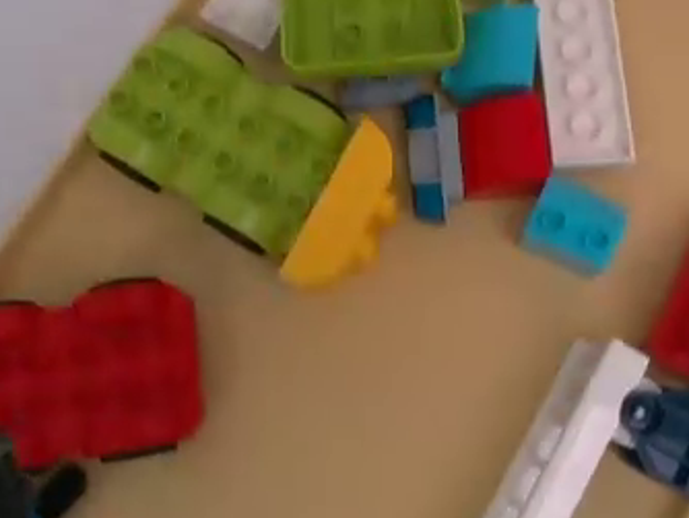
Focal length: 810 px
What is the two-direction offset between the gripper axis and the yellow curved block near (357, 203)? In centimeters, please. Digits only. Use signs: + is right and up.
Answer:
[-1.9, -5.8]
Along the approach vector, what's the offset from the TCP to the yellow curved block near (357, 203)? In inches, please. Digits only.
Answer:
7.2
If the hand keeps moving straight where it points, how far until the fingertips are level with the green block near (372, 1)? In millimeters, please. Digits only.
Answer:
244
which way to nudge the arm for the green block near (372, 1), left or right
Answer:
left
